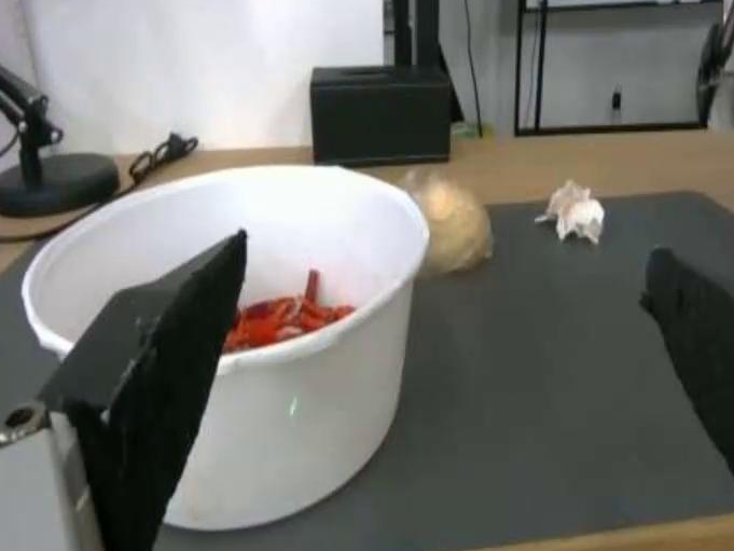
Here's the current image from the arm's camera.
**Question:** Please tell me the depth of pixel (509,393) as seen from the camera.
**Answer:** About 14.0 inches from the camera.

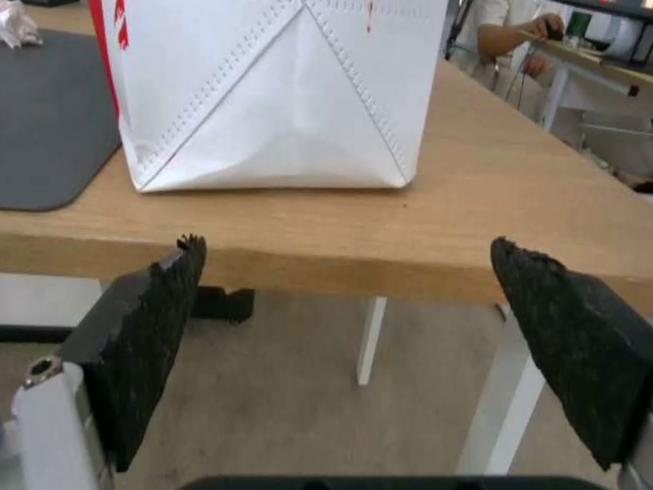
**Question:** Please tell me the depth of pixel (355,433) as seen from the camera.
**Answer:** About 42.7 inches from the camera.

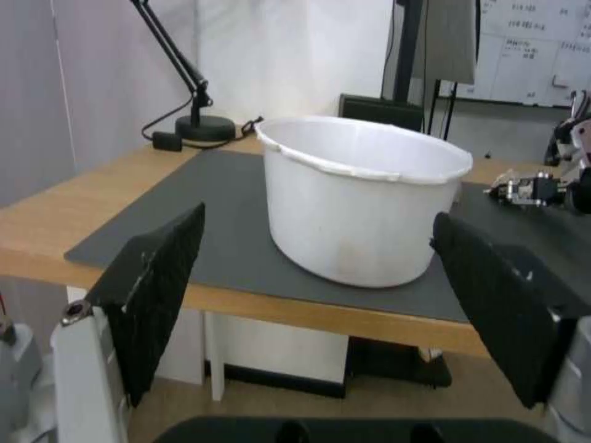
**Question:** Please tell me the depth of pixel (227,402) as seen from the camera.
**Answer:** About 43.9 inches from the camera.

